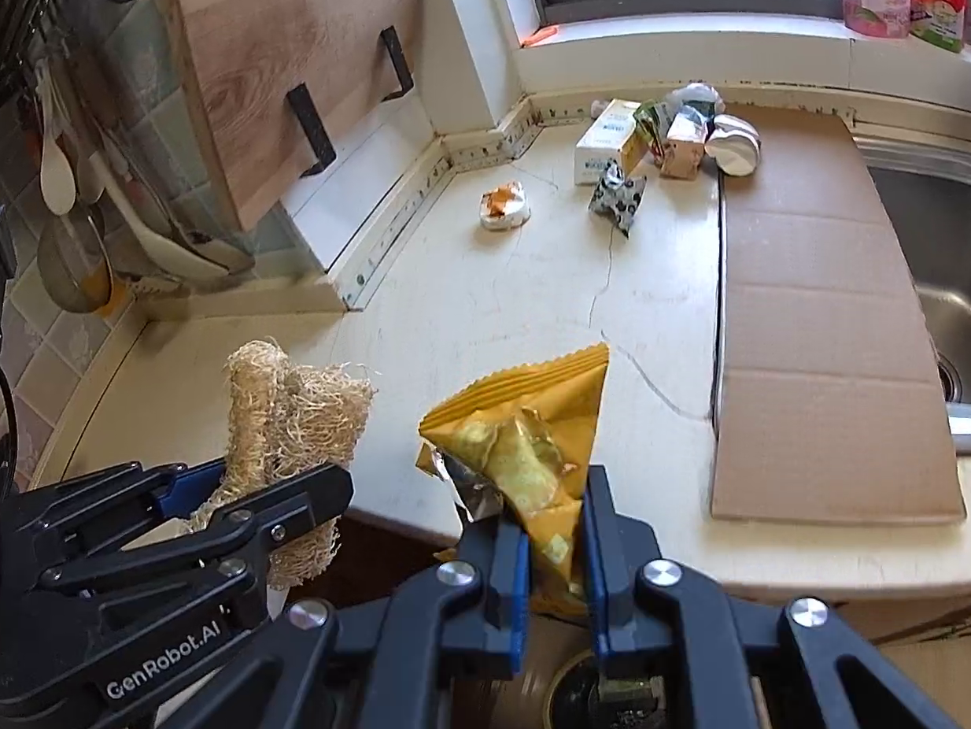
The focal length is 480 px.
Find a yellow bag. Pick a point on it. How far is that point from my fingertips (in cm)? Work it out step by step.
Where the fingertips would meet: pixel (558, 485), depth ≈ 12.9 cm
Yellow bag: pixel (524, 424), depth ≈ 10.4 cm
Forward = object depth - fingertip depth = 10.4 - 12.9 = -2.5 cm
Right of the fingertips ≈ -0.8 cm
Down from the fingertips ≈ -2.1 cm
Total distance = sqrt(forward^2 + right^2 + down^2) = sqrt((-2.5)^2 + (-0.8)^2 + (-2.1)^2) = 3.4 cm
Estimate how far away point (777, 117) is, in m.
0.497
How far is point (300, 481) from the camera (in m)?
0.132
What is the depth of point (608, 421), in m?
0.310
